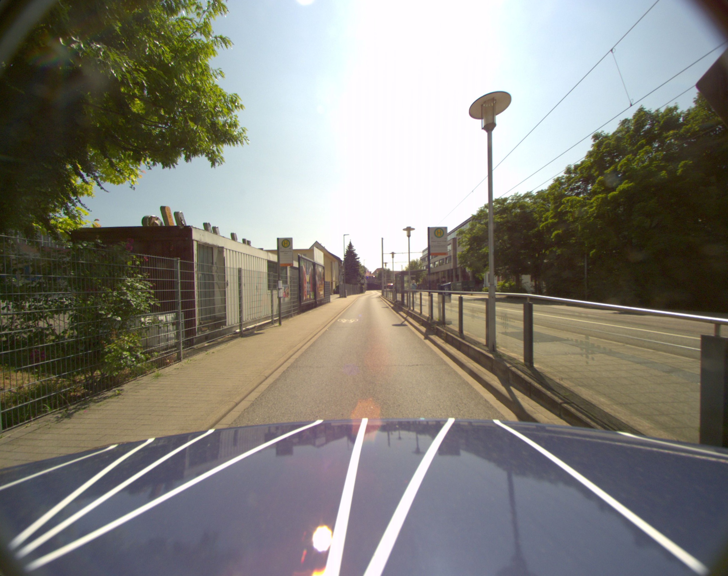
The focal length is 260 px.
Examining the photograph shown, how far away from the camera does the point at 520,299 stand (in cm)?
2764

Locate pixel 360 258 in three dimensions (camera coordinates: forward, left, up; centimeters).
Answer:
(6238, 111, 790)

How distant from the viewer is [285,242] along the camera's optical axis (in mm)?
9688

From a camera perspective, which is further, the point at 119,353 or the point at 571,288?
the point at 571,288

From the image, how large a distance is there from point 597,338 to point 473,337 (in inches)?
138

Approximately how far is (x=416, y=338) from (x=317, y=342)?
3.25 meters

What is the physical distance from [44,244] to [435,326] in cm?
967

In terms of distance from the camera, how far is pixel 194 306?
6333 mm

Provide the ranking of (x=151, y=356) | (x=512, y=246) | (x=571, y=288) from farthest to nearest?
(x=512, y=246)
(x=571, y=288)
(x=151, y=356)

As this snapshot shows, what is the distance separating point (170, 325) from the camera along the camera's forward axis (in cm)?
497

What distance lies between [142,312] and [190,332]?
7.35 feet

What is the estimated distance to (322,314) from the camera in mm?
15320

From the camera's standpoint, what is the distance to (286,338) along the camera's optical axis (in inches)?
330

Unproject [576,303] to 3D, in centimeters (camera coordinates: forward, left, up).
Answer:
(1948, -1610, -93)

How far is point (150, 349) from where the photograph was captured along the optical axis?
5.12 meters

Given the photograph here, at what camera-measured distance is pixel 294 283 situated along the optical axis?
1313 centimetres

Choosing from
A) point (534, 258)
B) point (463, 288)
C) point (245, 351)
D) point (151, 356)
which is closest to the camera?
point (151, 356)

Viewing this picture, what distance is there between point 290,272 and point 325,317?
3156 millimetres

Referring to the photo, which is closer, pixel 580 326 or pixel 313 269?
pixel 580 326

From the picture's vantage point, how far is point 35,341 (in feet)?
10.6

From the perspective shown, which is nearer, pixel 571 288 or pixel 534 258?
pixel 571 288

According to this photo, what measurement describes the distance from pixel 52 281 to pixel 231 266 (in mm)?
4904

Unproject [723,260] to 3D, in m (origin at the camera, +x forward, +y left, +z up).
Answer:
(14.23, -19.95, 1.70)
